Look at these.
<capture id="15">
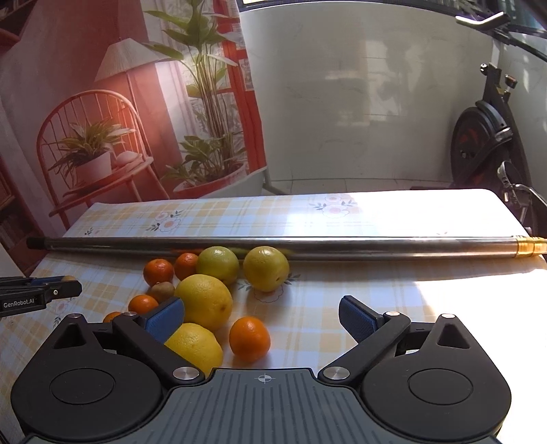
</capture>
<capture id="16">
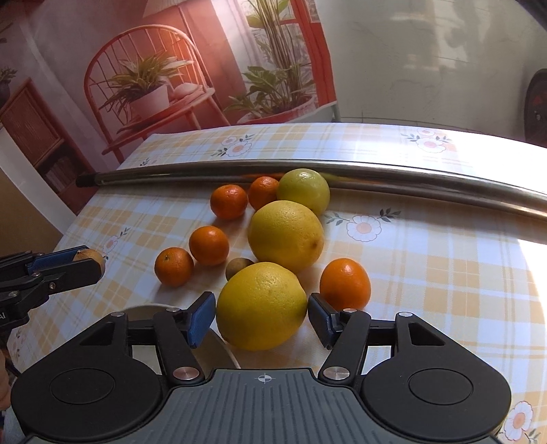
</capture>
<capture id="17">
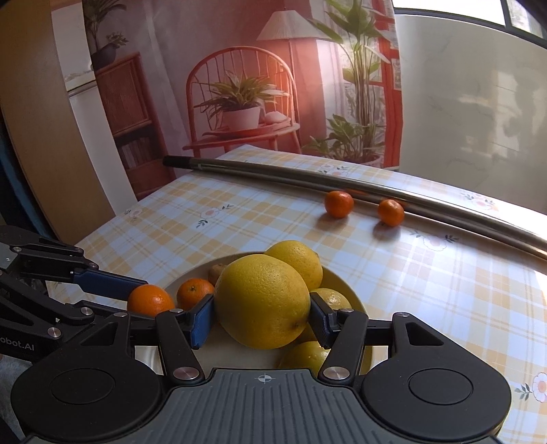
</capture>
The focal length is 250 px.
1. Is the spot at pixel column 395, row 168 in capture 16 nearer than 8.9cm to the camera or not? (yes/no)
no
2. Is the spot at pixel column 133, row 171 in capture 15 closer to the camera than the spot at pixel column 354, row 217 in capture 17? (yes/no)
no
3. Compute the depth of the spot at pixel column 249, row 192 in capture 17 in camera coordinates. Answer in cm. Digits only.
42.7
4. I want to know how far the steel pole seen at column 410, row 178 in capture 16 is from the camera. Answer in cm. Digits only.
19.6
